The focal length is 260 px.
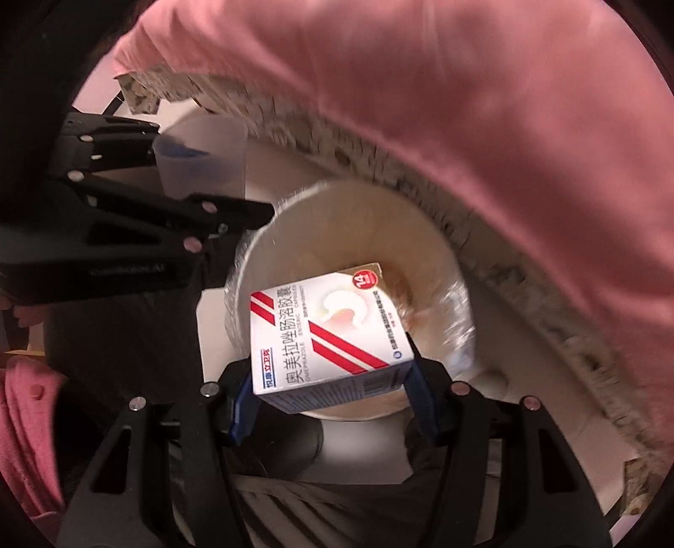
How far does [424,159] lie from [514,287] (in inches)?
5.91

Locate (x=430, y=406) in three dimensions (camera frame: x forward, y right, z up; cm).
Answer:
(7.0, 3.0, -4.1)

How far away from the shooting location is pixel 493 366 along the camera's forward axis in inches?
17.24

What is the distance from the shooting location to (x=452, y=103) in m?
0.096

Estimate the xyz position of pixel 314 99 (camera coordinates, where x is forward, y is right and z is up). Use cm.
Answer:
(15.7, -1.4, 12.9)

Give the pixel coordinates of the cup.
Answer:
[197, 160]

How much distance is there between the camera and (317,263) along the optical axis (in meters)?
0.428

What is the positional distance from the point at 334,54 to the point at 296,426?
506mm

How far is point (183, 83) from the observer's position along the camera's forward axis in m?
0.333

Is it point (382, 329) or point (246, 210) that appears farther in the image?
point (246, 210)

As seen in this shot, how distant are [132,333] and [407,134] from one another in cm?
24.7

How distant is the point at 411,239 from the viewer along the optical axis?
28.8 centimetres

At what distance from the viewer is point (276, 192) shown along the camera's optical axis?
601 mm

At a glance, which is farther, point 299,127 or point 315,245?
point 315,245

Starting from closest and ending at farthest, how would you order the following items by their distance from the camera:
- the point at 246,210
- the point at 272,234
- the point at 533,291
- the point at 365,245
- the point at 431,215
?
the point at 246,210 → the point at 533,291 → the point at 431,215 → the point at 272,234 → the point at 365,245

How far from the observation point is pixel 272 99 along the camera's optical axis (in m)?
0.237

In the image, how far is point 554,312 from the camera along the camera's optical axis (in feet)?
0.544

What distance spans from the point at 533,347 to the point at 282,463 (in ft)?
1.752
